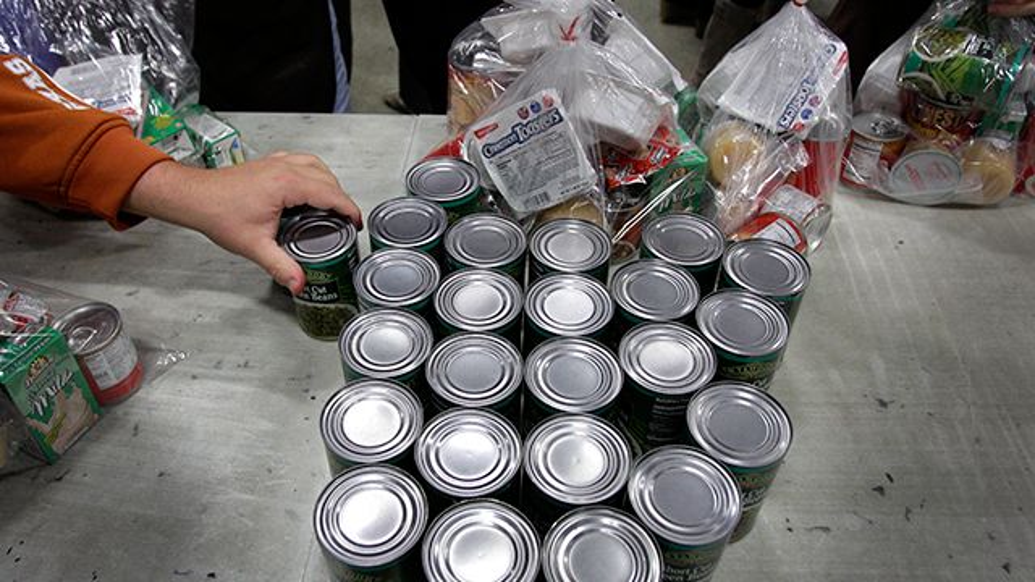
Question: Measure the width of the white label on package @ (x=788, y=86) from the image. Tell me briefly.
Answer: About 0.083 m, judging by the image.

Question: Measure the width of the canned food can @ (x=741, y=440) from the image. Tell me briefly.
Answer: About 0.063 m, judging by the image.

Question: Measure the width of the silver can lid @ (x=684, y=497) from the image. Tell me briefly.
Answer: About 0.077 m, judging by the image.

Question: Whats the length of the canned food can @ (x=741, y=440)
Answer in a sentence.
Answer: It's 0.101 m long.

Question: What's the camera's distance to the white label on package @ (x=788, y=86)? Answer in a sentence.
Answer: Its depth is about 0.934 m.

